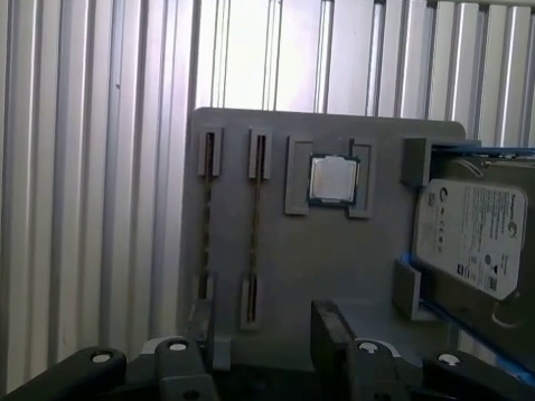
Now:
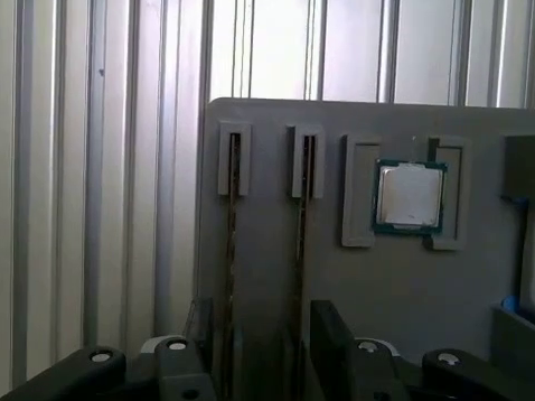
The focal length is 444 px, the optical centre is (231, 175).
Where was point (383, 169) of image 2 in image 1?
[314, 160]
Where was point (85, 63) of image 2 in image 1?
[106, 80]
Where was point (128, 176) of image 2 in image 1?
[135, 161]
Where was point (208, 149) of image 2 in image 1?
[193, 143]
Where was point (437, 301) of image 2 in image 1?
[354, 255]
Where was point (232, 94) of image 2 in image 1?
[211, 104]
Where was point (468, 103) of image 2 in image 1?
[379, 114]
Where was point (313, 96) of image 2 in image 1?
[269, 107]
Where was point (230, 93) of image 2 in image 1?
[209, 103]
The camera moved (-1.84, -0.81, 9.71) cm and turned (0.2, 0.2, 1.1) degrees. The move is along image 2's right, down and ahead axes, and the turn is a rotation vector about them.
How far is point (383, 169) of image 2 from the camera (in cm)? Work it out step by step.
Match in image 1: (314, 160)
Lens distortion: small
Corrected for the turn = (314, 160) rotated by (-0.2, -0.2, -1.1) degrees = (312, 160)
Disparity in x = 312 - 383 = -71 px
Pixels from centre = 312 - 231 = 81 px
Depth = (focal length × move right - pixels from centre × move ahead) / disparity = (444 × (-1.84) - 81 × 9.71) / (-71) = (-816.96 - 786.51) / (-71) = -1603.47 / (-71) = 22.6 cm
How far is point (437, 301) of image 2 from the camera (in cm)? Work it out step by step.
Match in image 1: (354, 255)
Lens distortion: small
Corrected for the turn = (354, 255) rotated by (-0.2, -0.2, -1.1) degrees = (354, 254)
Disparity in x = 354 - 437 = -83 px
Pixels from centre = 354 - 231 = 123 px
Depth = (focal length × move right - pixels from centre × move ahead) / disparity = (444 × (-1.84) - 123 × 9.71) / (-83) = (-816.96 - 1194.33) / (-83) = -2011.29 / (-83) = 24.2 cm
